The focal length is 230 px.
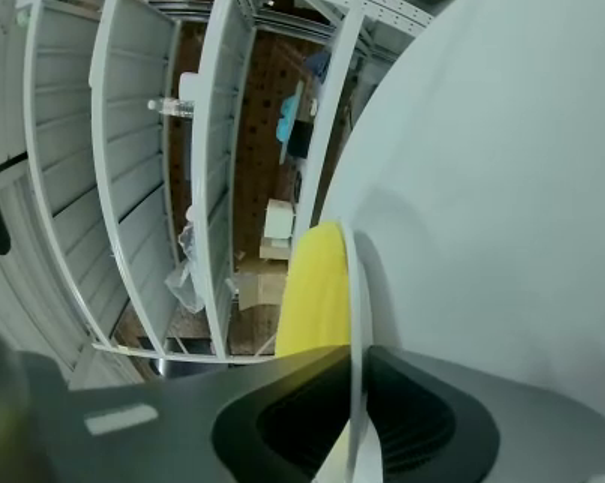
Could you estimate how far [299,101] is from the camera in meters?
0.763

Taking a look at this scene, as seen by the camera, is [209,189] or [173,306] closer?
[209,189]

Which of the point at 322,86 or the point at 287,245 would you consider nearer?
the point at 322,86

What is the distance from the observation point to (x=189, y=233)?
99.4 cm

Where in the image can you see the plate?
(361, 306)

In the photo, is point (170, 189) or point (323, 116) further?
point (170, 189)

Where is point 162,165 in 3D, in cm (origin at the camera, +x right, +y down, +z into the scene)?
(-85.4, -43.9, 130.1)

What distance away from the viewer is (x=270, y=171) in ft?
4.718

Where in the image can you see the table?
(601, 185)

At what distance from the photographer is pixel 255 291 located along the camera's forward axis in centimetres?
118.9

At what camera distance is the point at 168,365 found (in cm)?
184.6

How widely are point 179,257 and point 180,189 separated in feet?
1.676

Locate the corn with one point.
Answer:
(316, 291)

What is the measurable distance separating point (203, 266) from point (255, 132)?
2.636 feet

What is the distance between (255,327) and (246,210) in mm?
1277

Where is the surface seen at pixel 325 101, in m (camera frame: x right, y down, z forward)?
(0.057, -0.479, 0.706)

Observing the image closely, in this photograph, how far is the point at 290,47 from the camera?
1.029 m

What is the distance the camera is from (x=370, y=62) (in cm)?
100.5

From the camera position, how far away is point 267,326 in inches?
89.84

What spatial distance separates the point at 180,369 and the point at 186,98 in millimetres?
2139
